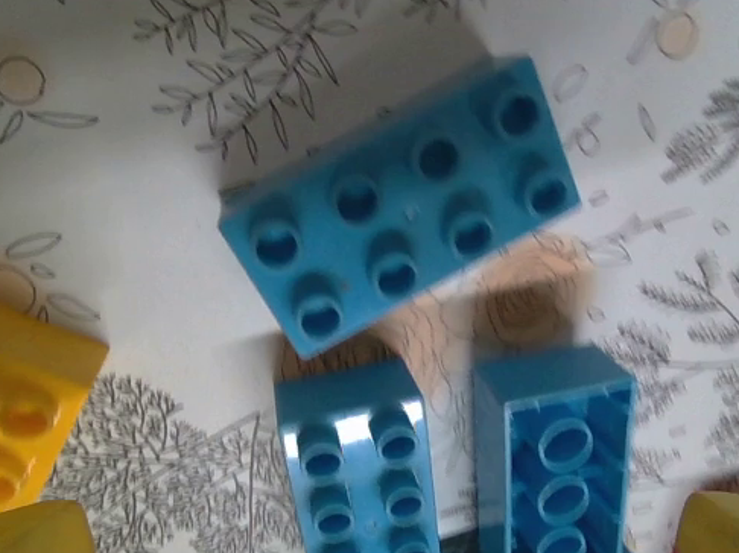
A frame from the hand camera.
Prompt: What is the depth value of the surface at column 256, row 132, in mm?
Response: 120

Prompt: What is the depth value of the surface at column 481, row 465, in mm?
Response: 148

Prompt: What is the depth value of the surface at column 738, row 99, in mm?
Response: 137

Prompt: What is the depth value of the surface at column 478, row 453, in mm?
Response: 149

